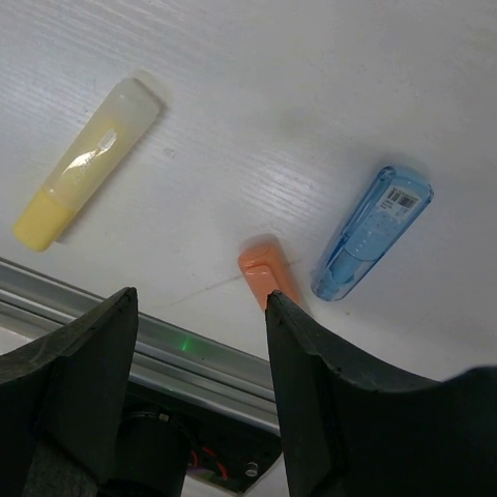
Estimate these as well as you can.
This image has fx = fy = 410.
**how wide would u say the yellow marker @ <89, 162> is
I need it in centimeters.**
2.4 centimeters

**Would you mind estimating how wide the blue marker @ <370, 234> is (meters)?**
0.025 meters

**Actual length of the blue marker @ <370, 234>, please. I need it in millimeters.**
84 millimeters

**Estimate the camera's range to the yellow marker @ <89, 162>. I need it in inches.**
8.1 inches

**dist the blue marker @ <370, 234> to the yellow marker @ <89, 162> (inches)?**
5.7 inches

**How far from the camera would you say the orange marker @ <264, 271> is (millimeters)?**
222 millimeters

